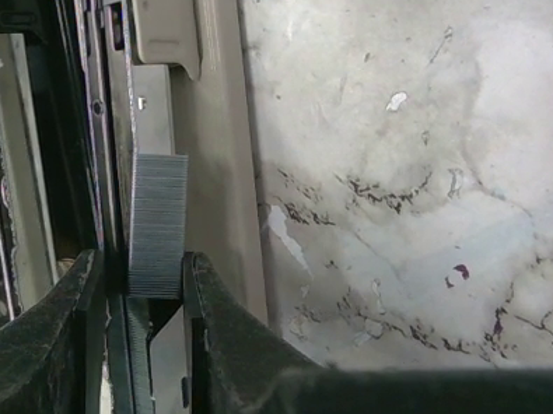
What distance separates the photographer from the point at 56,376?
0.245ft

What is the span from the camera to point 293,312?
16.5 cm

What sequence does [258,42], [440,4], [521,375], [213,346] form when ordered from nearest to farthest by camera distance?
[521,375] → [213,346] → [440,4] → [258,42]

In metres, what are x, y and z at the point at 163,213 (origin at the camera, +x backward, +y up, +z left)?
(-0.139, -0.001, 0.026)

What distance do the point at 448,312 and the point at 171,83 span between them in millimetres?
84

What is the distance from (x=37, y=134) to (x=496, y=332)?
0.128m

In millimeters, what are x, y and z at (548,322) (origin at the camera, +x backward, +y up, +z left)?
(-135, -23, -54)

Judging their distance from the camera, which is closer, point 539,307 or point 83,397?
point 83,397

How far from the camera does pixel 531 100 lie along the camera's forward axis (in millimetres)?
126

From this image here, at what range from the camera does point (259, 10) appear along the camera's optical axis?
15.0cm

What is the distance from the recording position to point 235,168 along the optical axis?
15.2 centimetres

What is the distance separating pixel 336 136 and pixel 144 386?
0.076 meters

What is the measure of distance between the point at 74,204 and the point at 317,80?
0.265 ft

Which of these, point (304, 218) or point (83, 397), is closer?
point (83, 397)

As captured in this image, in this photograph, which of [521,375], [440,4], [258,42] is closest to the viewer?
[521,375]

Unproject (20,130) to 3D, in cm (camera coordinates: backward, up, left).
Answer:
(-16.5, 2.2, 7.4)

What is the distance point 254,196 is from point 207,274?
3.9cm

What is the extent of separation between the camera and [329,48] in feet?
0.470

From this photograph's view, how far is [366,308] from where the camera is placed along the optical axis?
154 millimetres

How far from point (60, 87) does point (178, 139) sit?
4.6cm

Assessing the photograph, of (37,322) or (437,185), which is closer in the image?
(37,322)

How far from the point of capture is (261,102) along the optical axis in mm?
155

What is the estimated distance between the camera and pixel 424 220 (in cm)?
14.2
